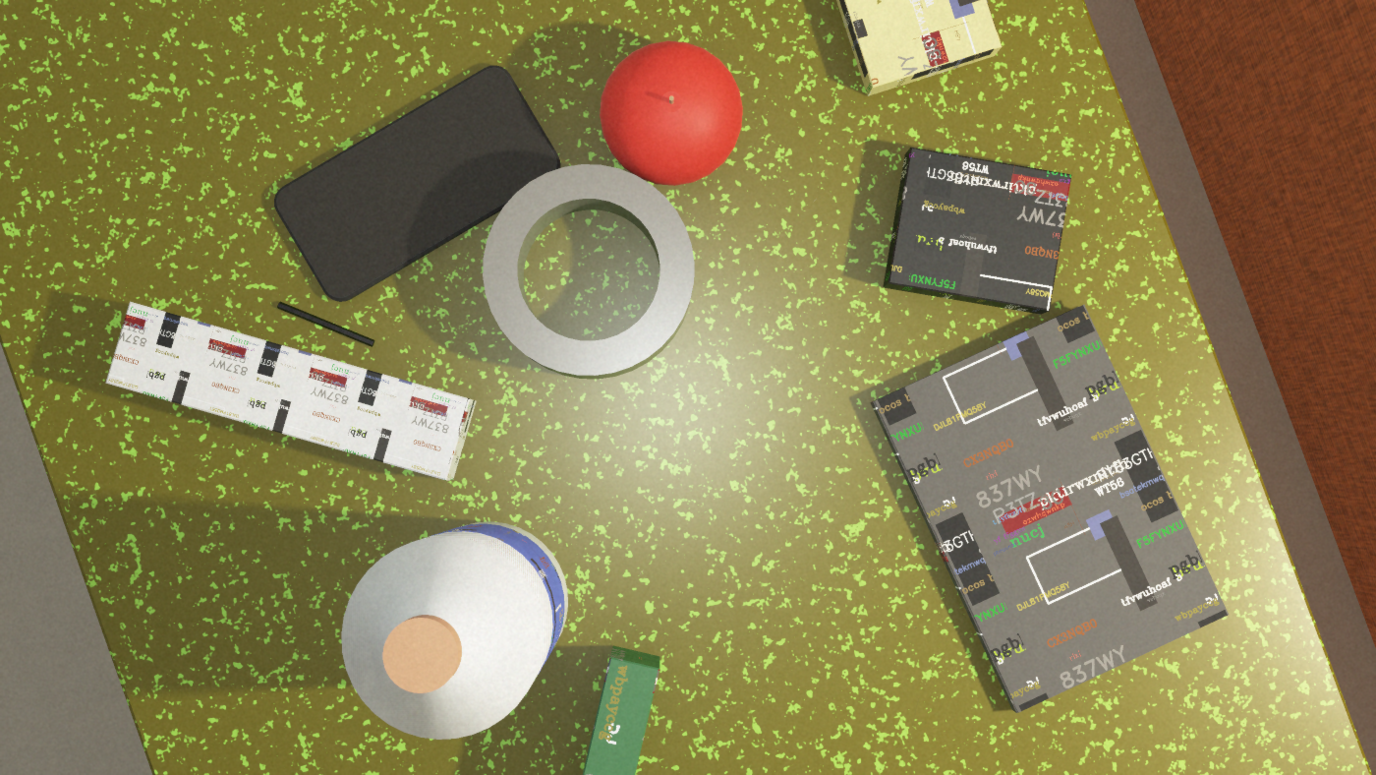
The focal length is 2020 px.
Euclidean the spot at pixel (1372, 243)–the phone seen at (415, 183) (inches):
29.1
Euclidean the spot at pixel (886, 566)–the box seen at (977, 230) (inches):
7.5
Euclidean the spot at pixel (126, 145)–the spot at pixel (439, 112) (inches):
6.9
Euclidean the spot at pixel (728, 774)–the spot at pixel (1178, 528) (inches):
11.1
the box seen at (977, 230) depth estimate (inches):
43.2
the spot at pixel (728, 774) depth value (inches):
43.8
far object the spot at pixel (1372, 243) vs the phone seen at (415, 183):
spot at pixel (1372, 243)
